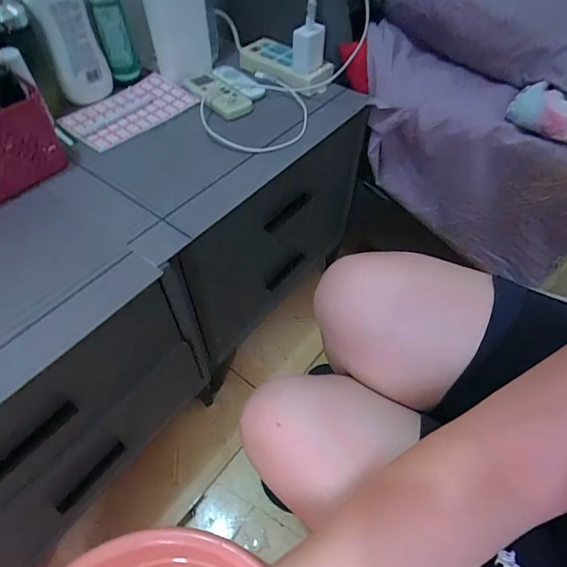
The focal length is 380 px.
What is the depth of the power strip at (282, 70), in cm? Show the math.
Opposite edges: (240, 48), (326, 79)
Physical size ~ 16.5 cm
Size in pixels = sqrt((326 - 240)**2 + (79 - 48)**2) = 91 px
Depth = focal length * physical size / size in pixels = 380 * 16.5 / 91 = 68.9 cm
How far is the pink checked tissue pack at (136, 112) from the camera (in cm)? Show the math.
Opposite edges: (74, 139), (182, 87)
Physical size ~ 19.4 cm
Size in pixels = sqrt((182 - 74)**2 + (139 - 87)**2) = 120 px
Depth = focal length * physical size / size in pixels = 380 * 19.4 / 120 = 61.4 cm
